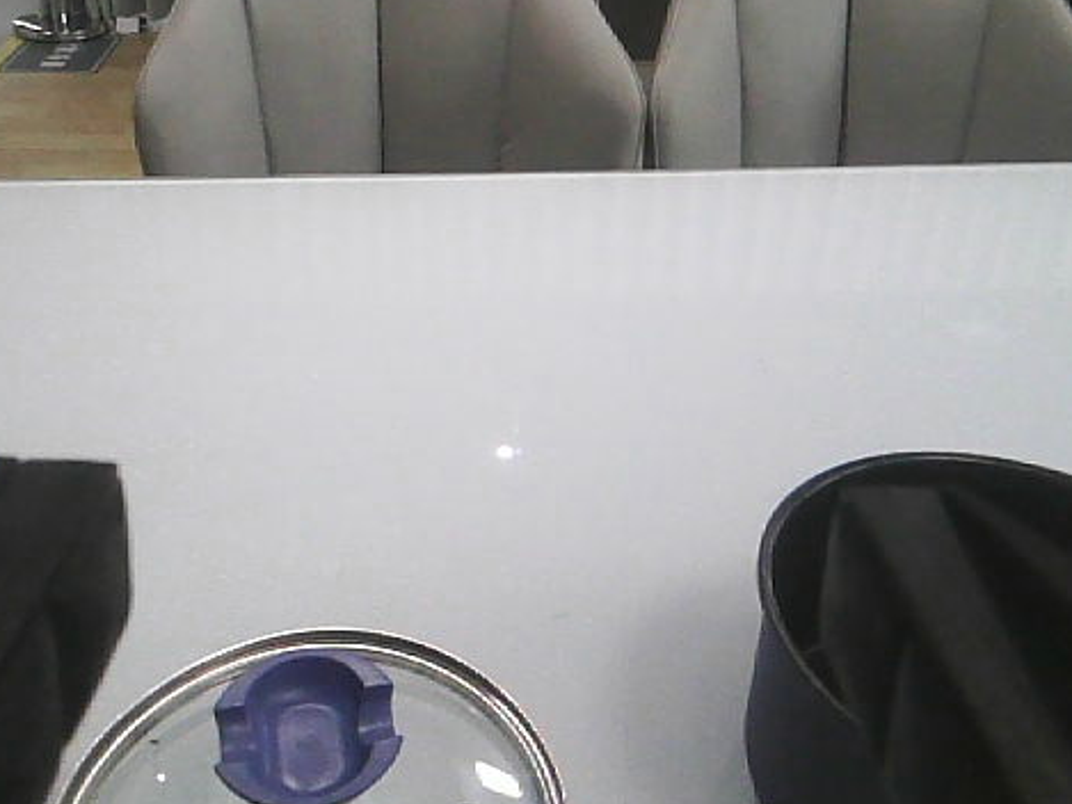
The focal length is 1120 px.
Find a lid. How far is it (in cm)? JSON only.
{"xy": [332, 754], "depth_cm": 34.8}
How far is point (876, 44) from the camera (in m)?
1.197
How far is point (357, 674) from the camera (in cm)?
36.5
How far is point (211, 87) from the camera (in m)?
1.047
